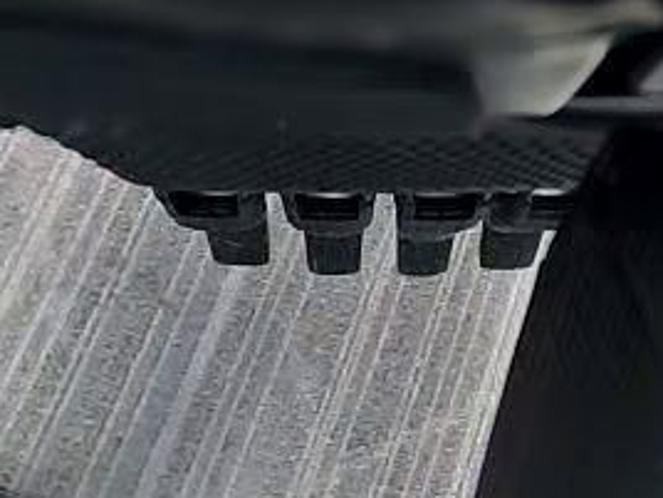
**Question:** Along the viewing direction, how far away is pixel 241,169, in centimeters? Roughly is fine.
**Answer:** Close to 8 centimeters.

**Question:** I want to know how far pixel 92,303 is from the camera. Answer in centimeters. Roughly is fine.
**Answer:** That's 59 centimeters.

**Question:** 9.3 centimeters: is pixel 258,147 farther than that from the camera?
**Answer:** nope

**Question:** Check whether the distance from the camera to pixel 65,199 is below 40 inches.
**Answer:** yep

